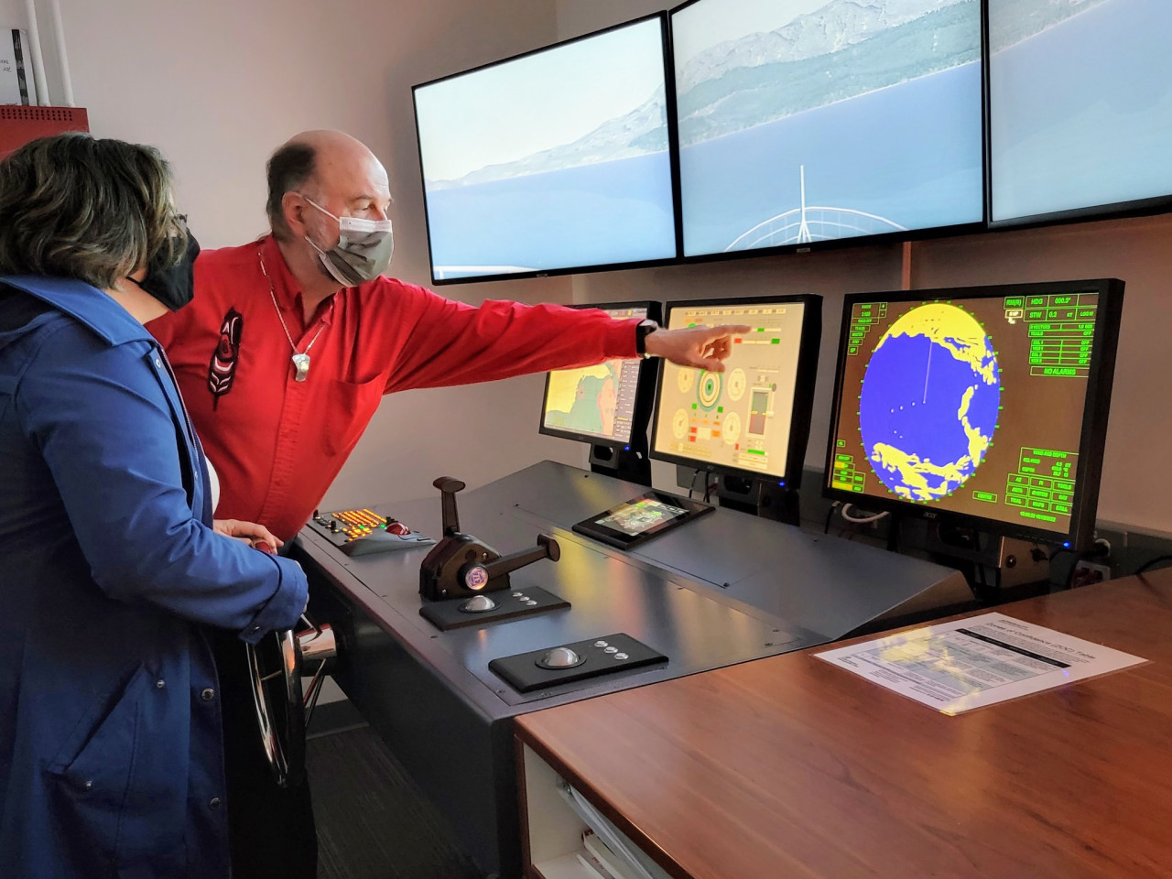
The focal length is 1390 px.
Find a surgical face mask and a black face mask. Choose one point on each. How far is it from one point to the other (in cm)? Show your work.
Surgical face mask: pixel (356, 249), depth ≈ 243.1 cm
Black face mask: pixel (172, 276), depth ≈ 190.3 cm
Gap across the image ≈ 19.8 cm
Depth gap = 243.1 − 190.3 = 52.8 cm
Total distance = √(gap across the image² + depth gap²) = √(19.8² + 52.8²) = 56.4 cm
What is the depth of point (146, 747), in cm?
179.9
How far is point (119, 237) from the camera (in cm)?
179.2
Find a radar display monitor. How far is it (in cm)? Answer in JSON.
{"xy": [976, 406], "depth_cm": 200.9}
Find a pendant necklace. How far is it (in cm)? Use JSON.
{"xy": [297, 354], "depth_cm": 242.4}
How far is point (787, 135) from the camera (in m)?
2.517
